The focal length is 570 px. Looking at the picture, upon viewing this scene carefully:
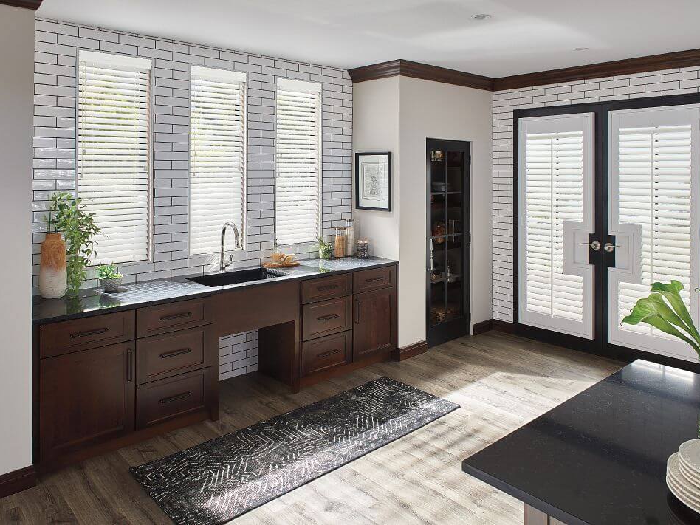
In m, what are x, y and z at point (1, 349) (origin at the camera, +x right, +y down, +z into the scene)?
(-1.85, 0.46, 3.02)

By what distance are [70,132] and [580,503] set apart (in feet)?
12.4

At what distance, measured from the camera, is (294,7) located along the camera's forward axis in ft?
11.6

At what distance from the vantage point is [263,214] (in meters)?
4.97

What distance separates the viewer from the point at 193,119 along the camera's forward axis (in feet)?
14.7

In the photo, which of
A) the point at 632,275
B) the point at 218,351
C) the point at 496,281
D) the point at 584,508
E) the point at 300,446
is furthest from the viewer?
the point at 496,281

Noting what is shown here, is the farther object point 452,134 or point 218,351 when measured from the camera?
point 452,134

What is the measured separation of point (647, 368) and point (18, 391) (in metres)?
3.15

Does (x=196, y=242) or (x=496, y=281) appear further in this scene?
(x=496, y=281)

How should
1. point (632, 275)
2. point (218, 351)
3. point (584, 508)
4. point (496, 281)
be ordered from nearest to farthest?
point (584, 508), point (218, 351), point (632, 275), point (496, 281)

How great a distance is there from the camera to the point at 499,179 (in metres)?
6.12

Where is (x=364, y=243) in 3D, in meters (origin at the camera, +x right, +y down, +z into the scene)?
(0.14, -0.19, 5.46)

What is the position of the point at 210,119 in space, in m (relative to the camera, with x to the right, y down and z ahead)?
(-1.13, -1.15, 4.57)

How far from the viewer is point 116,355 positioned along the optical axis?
3486 mm

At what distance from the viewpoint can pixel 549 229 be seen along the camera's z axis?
224 inches

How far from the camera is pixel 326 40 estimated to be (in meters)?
4.34

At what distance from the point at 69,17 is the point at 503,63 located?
3602 millimetres

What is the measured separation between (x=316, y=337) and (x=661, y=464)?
10.9ft

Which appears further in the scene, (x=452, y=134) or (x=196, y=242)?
(x=452, y=134)

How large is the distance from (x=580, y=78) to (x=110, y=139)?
4211 mm

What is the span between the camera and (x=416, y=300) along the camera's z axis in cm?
554

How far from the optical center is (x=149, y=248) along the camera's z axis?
4.30 m

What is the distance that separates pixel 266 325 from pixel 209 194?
1194 mm
